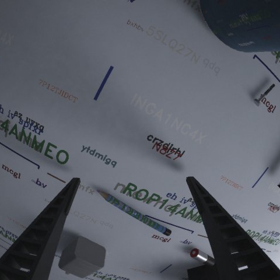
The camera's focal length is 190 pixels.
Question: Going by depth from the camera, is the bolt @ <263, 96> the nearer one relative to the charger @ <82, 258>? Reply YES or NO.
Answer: YES

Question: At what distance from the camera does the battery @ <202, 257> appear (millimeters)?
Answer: 204 mm.

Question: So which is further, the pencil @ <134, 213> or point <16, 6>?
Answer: Probably the pencil @ <134, 213>.

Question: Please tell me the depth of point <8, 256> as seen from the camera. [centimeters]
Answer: Point <8, 256> sits about 7.0 cm away.

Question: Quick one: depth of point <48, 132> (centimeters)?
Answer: Somewhere near 14.7 cm.

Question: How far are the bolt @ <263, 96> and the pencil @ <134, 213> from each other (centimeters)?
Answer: Approximately 16.5 cm.

